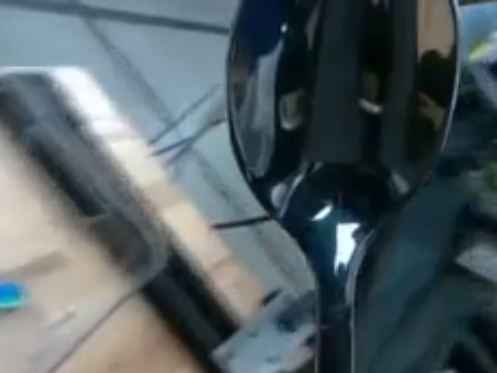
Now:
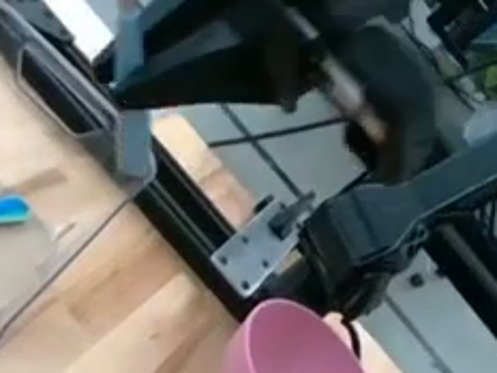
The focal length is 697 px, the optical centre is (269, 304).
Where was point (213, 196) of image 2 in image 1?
[220, 285]
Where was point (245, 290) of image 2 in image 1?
out of view
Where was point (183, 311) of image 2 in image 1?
out of view
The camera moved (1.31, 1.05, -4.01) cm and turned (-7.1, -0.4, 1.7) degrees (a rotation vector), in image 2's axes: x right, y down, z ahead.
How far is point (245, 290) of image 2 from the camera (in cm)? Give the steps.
Match in image 1: out of view, so can't triangulate
Depth: about 63.1 cm
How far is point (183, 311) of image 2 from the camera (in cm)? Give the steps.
Match in image 1: out of view, so can't triangulate
Depth: about 58.8 cm
